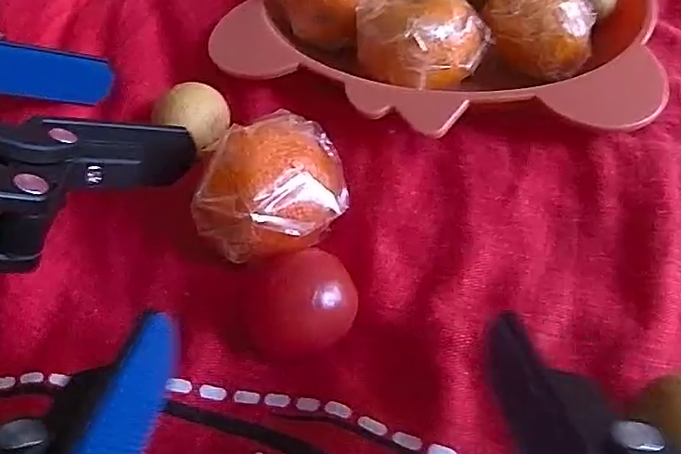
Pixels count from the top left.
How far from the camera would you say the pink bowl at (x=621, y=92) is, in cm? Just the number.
15.4
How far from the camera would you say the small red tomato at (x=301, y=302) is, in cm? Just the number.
13.3
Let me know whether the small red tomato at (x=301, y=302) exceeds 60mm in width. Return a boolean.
false
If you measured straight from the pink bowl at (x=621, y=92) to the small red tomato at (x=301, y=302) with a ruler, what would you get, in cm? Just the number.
11.1
